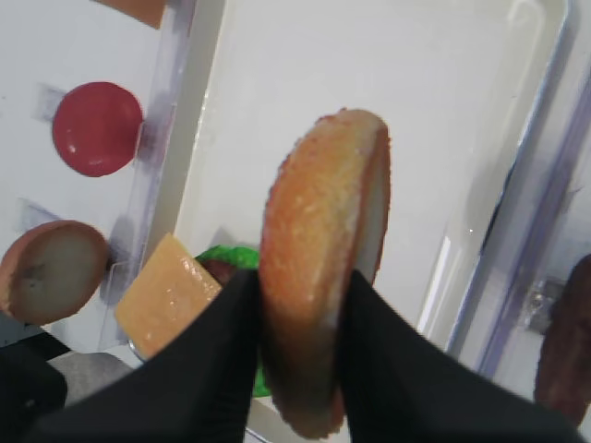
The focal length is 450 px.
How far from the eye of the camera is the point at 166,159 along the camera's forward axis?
0.377 meters

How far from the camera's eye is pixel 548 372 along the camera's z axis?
0.797 ft

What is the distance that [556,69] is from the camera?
0.879ft

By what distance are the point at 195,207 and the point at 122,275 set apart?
0.102 m

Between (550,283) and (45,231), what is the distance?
374 millimetres

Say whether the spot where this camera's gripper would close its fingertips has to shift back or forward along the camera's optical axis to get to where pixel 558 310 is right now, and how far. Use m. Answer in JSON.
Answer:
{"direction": "forward", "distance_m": 0.140}

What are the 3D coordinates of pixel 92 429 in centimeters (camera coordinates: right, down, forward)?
(-2.4, 2.6, 5.4)

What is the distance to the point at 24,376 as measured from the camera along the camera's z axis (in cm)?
49.6

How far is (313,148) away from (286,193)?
0.013 m

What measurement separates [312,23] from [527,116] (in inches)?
6.52

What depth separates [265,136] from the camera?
36.0 centimetres

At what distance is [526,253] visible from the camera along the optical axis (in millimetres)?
282

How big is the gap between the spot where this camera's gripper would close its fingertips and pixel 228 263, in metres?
0.228

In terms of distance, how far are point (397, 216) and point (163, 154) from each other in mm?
214

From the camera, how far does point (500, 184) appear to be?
283 mm

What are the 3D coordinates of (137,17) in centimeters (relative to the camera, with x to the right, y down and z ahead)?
(-13.2, -15.5, 37.3)

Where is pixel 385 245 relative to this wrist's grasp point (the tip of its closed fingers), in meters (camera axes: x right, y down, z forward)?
(0.063, 0.002, 0.199)

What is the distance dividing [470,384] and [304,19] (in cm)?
31.9

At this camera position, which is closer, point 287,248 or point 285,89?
point 287,248

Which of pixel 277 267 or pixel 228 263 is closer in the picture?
pixel 277 267

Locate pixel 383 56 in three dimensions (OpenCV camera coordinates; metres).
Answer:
(0.059, -0.105, 0.314)

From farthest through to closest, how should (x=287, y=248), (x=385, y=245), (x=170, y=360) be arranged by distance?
(x=385, y=245) > (x=287, y=248) > (x=170, y=360)

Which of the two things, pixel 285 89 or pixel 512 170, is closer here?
pixel 512 170

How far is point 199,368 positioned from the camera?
0.238 feet

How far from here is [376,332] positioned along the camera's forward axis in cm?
8.5

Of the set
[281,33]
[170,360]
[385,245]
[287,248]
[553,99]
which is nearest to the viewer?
[170,360]

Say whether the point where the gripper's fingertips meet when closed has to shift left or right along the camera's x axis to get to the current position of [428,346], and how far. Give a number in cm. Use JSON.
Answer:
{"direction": "right", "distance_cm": 2.4}
